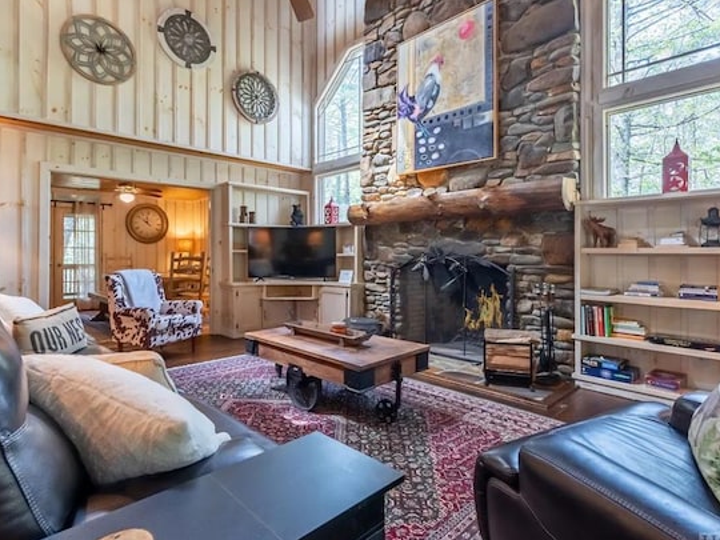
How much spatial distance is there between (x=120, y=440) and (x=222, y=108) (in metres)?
5.39

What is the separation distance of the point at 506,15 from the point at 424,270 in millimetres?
2508

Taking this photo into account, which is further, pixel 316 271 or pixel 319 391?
pixel 316 271

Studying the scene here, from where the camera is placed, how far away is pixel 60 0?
4380mm

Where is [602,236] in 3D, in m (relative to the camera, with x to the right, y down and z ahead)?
(1.92, -0.26, 3.36)

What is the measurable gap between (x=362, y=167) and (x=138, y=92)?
8.87 ft

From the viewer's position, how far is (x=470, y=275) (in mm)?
4367

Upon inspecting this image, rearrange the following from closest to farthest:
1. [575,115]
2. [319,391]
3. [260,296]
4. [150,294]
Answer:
[319,391], [575,115], [150,294], [260,296]

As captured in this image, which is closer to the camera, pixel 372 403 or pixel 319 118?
pixel 372 403

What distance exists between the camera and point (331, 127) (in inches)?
249

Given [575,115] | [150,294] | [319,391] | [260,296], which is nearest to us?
[319,391]

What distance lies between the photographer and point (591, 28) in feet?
11.4

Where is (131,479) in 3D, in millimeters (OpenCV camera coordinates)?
(-528, 484, 979)

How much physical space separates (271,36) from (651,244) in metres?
5.52

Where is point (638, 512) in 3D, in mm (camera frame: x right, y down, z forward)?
(570, 497, 867)

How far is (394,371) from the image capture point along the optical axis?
105 inches

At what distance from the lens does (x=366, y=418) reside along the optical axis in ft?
8.96

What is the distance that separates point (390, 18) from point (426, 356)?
410cm

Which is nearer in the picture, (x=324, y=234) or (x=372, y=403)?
(x=372, y=403)

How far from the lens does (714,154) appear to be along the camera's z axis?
9.82ft

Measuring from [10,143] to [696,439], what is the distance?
5679 mm

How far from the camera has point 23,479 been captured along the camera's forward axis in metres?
0.76

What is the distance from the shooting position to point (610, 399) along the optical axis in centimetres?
314
